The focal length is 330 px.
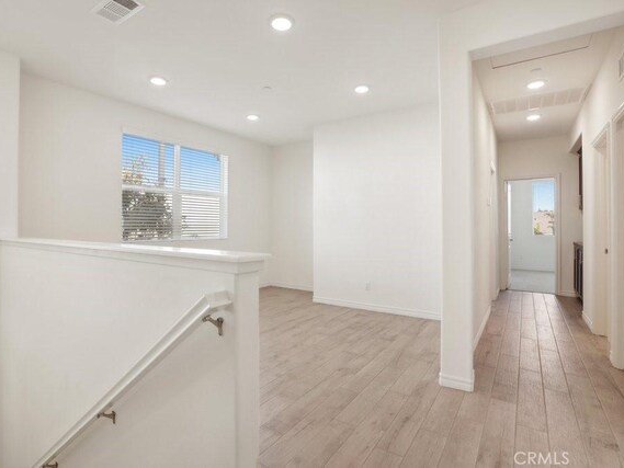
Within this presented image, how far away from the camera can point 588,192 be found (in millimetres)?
4170

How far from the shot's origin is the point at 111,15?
2.53 m

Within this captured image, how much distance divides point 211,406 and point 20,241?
8.30 feet

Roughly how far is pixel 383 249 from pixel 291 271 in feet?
7.80

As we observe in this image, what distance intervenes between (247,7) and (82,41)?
160 centimetres

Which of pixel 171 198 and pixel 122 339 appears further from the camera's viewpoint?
pixel 171 198

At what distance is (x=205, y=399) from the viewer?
4.80 ft

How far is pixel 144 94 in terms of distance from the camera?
4.06m

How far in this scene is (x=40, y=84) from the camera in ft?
11.6

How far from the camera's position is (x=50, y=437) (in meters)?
2.70

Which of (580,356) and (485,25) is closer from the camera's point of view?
(485,25)

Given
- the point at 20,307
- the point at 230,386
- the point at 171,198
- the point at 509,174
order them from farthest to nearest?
the point at 509,174 → the point at 171,198 → the point at 20,307 → the point at 230,386

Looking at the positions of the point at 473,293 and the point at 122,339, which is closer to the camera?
the point at 122,339

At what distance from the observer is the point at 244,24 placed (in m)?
2.68

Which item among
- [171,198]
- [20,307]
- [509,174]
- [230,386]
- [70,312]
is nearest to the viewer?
[230,386]

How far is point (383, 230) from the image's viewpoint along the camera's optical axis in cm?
487

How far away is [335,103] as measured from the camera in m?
4.48

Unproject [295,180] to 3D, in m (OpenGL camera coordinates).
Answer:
(-0.34, 1.09, -6.61)

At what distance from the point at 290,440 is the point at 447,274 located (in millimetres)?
1637

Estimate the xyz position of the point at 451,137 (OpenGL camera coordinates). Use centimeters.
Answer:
(109, 76, -260)

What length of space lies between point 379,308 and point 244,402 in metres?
3.75

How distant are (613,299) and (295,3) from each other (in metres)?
3.67

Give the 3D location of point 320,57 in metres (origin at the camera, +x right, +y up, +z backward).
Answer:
(0.08, 1.74, -3.23)
